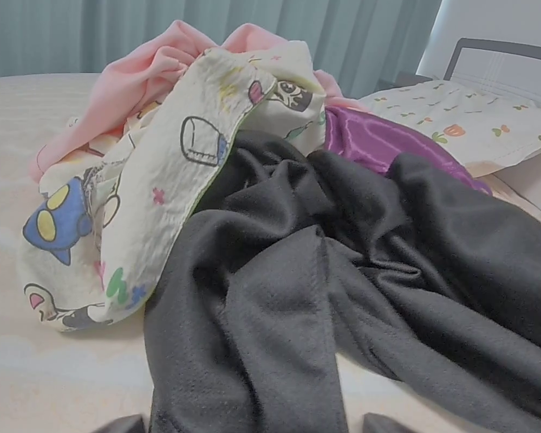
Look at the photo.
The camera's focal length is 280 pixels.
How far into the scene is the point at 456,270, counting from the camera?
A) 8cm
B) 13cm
B
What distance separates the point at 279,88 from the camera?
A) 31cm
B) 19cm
B
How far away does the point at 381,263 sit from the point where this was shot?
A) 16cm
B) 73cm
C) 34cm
A
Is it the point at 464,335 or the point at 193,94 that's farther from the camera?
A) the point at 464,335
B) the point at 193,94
B
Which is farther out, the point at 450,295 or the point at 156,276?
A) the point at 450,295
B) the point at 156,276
A
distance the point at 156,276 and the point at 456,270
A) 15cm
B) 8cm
A
